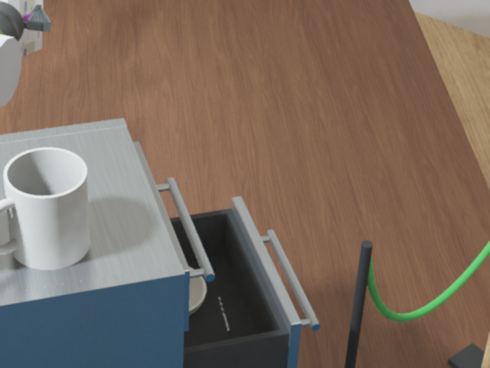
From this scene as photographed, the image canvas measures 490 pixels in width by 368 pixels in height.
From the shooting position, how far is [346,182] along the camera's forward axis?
7.192ft

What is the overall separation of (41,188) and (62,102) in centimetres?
114.8

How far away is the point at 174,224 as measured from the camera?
1.468 metres

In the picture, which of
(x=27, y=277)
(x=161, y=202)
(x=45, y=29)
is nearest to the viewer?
(x=27, y=277)

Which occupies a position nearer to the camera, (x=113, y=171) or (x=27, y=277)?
(x=27, y=277)

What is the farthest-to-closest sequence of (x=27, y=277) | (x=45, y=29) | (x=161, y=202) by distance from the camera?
(x=45, y=29) > (x=161, y=202) > (x=27, y=277)

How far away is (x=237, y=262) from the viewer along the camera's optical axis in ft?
4.818

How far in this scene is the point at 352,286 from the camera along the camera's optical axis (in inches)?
77.88

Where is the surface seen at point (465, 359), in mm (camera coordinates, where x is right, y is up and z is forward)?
(330, -263, 1840)

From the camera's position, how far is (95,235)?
1231 millimetres

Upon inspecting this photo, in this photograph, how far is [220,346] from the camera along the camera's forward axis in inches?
51.48

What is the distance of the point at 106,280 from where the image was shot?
3.868 ft

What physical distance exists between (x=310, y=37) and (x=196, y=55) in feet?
0.825

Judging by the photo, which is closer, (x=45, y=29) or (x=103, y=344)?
(x=103, y=344)

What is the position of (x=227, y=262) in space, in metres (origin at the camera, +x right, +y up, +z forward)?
(-0.022, -0.097, 1.515)

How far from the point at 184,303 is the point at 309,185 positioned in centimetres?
98.7

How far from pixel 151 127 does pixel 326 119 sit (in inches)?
13.10

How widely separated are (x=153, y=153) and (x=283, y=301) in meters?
0.931

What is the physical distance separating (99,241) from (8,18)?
0.688 m

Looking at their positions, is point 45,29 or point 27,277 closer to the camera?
point 27,277

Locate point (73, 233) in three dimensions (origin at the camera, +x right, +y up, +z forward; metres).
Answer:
(-0.164, -0.047, 1.174)

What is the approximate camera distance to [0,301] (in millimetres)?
1150

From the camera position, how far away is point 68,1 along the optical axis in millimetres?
2646
